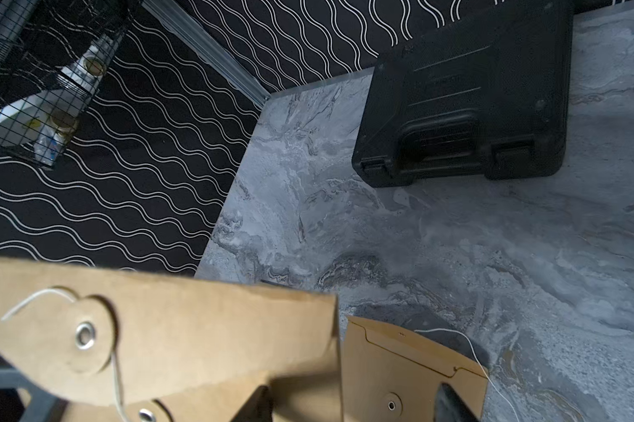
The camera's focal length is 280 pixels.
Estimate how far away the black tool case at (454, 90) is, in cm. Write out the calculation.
Physical span ≈ 23.3 cm
Opposite edges: (368, 96), (568, 83)
Span in the image = √((568 - 368)² + (96 - 83)²) = 200 px
Distance = focal length × physical span / span in the image = 280 × 23.3 / 200 = 32.6 cm
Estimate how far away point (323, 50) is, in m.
0.579
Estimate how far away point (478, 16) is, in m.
0.341
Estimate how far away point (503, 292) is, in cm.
28.9
